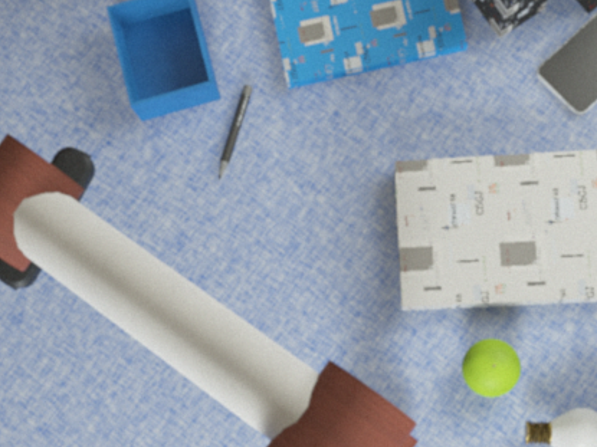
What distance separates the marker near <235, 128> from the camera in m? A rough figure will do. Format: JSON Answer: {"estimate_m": 1.3}
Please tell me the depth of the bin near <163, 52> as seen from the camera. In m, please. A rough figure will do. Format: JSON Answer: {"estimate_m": 1.4}
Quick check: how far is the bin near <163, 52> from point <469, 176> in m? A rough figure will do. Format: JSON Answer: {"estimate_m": 0.4}
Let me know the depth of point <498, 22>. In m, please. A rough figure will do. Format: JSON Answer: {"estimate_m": 1.3}
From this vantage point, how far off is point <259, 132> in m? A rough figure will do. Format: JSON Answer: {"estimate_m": 1.3}
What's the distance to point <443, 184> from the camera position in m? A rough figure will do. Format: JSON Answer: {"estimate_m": 1.3}
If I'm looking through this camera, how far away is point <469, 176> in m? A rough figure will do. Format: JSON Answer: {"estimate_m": 1.3}
